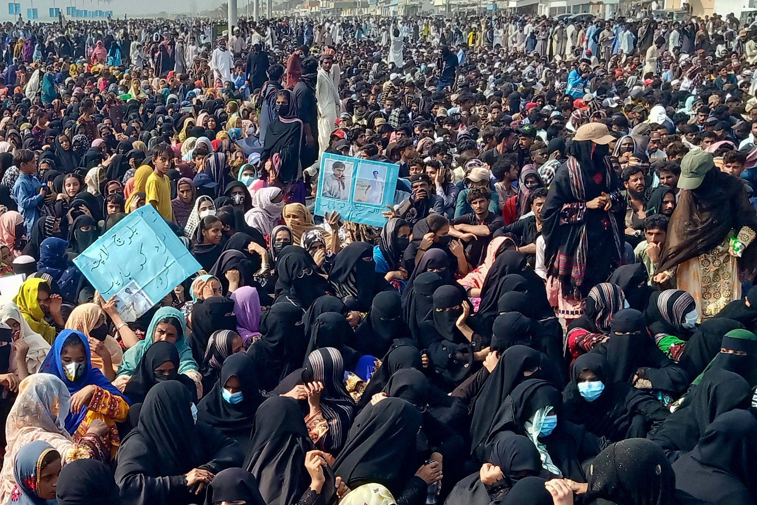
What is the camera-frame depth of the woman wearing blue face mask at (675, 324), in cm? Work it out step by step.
Edge pixels: (671, 289), (672, 360)
Actual size across the line of sight ≈ 33.9 cm
Size in the image = √((672 − 671)² + (360 − 289)²) = 71 px
Focal length ≈ 920 px
Depth = focal length × actual size / size in the image = 920 × 33.9 / 71 = 439.3 cm
